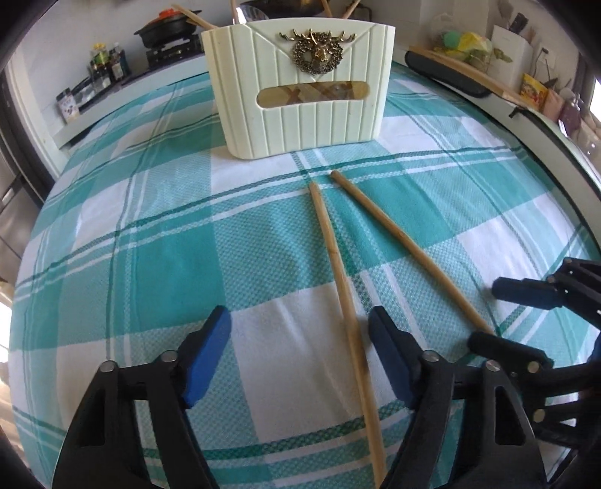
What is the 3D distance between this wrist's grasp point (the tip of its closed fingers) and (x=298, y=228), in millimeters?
53

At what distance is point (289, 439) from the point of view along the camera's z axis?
85mm

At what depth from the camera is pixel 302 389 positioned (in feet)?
0.325

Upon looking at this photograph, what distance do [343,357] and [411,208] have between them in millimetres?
120

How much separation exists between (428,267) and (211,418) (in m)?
0.154

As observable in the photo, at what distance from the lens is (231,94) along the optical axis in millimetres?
143

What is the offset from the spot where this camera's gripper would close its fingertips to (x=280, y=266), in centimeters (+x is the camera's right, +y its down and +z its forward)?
(-1.1, -2.5, 0.7)

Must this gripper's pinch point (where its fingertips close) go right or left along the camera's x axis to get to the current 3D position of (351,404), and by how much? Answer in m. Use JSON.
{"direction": "right", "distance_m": 0.026}

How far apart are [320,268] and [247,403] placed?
8.6 centimetres

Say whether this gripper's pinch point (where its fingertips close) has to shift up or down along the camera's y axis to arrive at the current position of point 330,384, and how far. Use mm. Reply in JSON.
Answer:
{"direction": "down", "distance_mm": 31}

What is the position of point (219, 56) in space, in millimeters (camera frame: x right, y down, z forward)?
(-56, -137, 115)

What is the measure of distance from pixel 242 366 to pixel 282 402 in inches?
1.10

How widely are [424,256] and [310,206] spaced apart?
0.085m

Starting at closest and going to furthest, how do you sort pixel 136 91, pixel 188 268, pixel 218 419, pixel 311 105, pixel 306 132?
1. pixel 218 419
2. pixel 188 268
3. pixel 311 105
4. pixel 306 132
5. pixel 136 91

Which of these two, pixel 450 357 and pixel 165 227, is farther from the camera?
pixel 165 227

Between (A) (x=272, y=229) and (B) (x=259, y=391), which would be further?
(A) (x=272, y=229)

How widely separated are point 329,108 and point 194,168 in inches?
5.33

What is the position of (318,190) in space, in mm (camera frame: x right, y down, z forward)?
(15, -43, 168)

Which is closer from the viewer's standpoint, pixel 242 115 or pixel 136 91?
pixel 242 115

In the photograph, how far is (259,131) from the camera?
17.5 centimetres

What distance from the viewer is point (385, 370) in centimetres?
8.7

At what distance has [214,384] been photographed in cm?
10.1

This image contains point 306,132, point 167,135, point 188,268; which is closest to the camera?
point 188,268

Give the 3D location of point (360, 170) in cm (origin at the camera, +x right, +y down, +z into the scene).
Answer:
(5.2, -6.6, 18.4)

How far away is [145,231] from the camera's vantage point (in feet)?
0.519

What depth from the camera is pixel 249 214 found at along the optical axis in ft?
0.528

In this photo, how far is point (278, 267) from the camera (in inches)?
5.42
